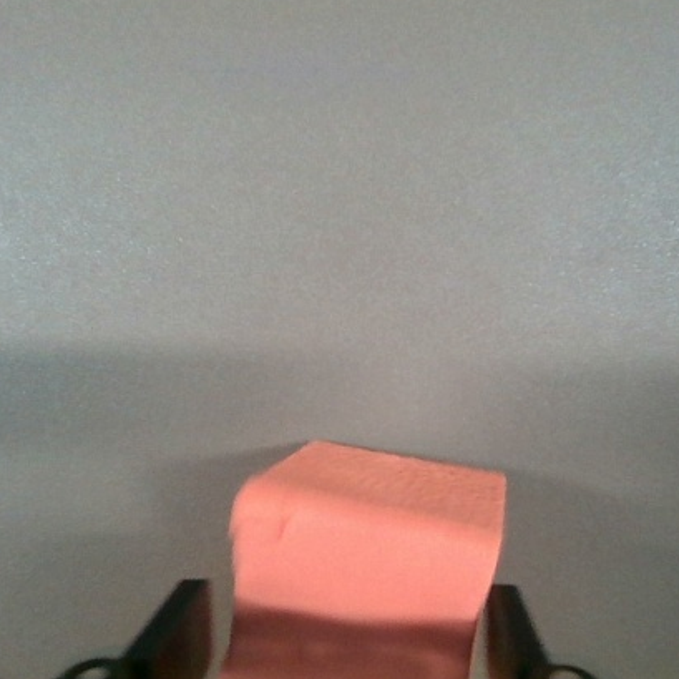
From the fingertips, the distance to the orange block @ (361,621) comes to 2.7cm.
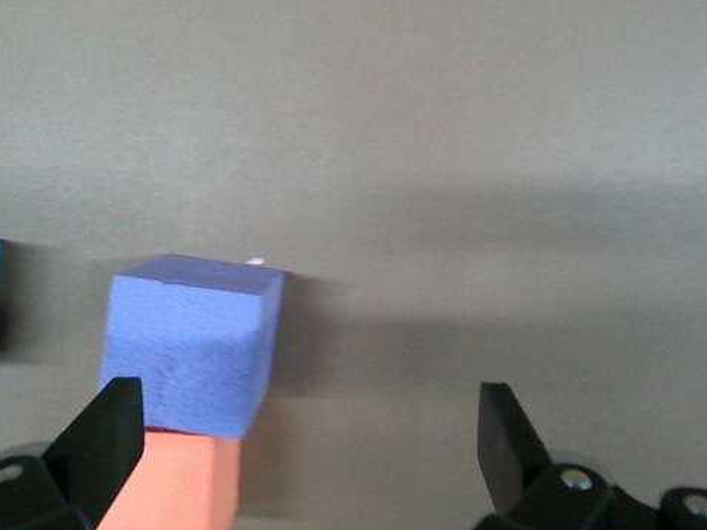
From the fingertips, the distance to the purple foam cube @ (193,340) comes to 7.6cm.
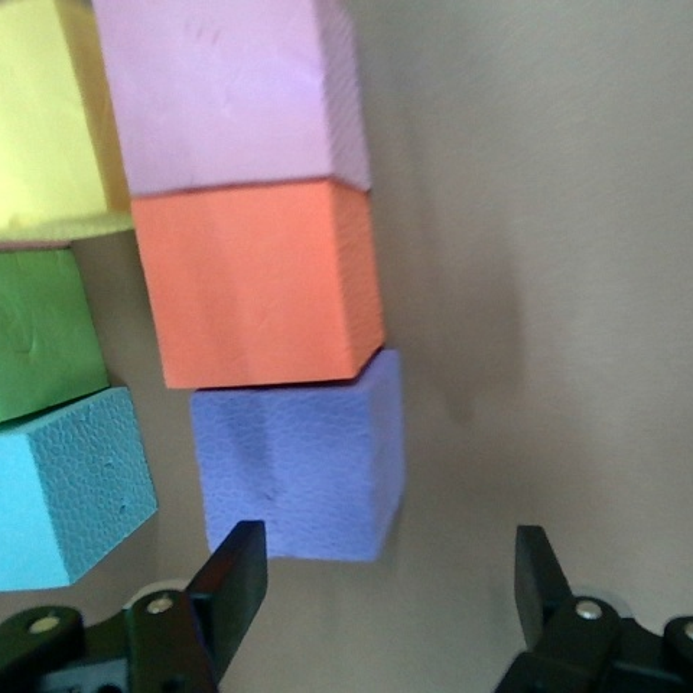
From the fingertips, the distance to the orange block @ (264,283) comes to 9.1cm.
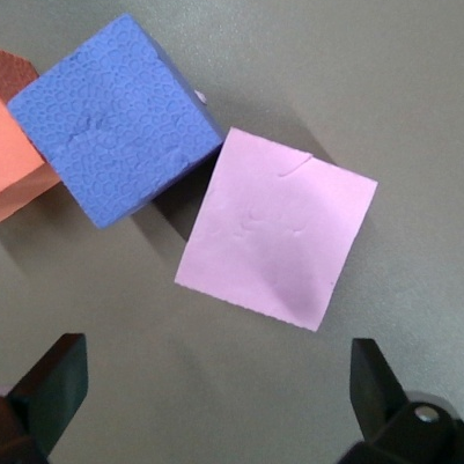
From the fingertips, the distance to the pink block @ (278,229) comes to 5.3cm.
